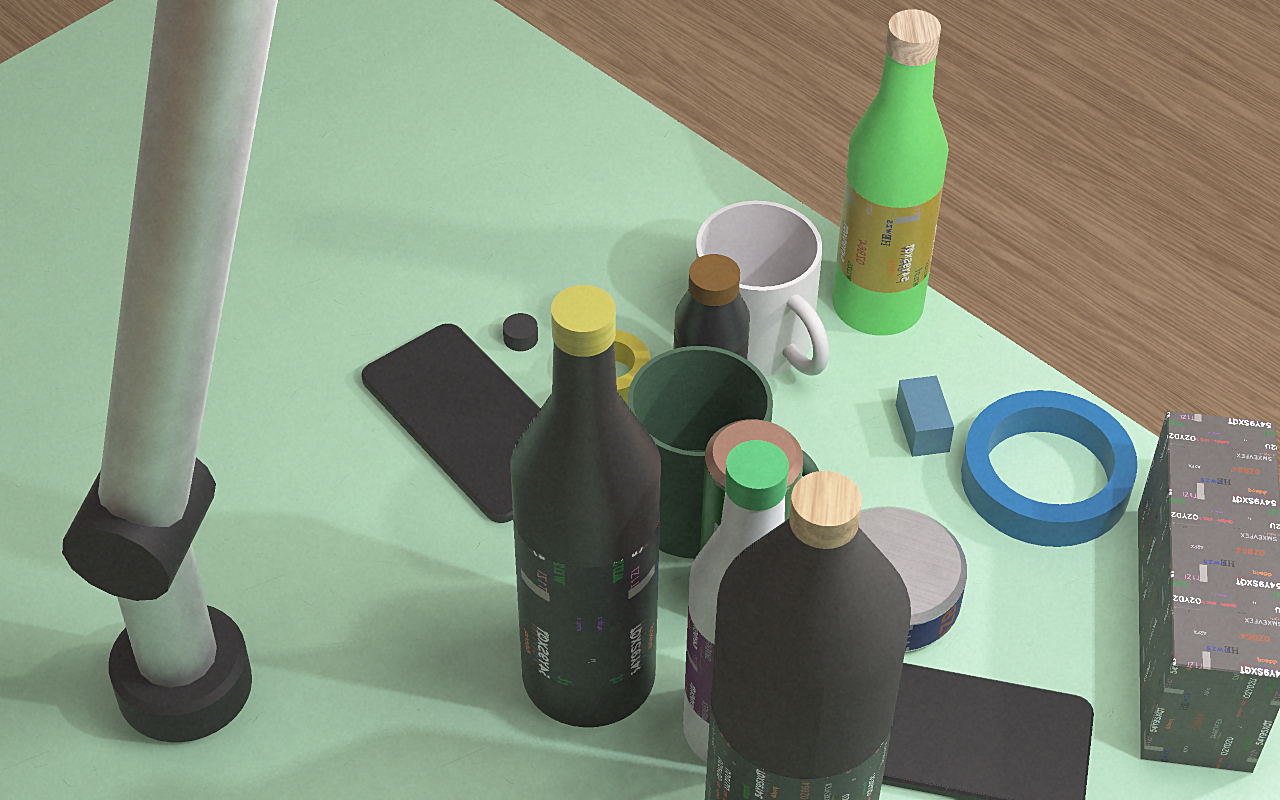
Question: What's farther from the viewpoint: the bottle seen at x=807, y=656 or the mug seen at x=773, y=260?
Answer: the mug

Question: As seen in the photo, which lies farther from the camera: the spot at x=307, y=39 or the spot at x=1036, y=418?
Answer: the spot at x=307, y=39

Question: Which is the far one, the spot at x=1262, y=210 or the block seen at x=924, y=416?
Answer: the spot at x=1262, y=210

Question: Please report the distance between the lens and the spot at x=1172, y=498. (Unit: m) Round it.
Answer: 1.2 m

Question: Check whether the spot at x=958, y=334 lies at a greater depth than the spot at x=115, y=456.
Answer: yes

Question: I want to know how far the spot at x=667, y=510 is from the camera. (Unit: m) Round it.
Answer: 1.3 m

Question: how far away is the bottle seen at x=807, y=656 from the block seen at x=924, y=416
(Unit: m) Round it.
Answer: 0.4 m

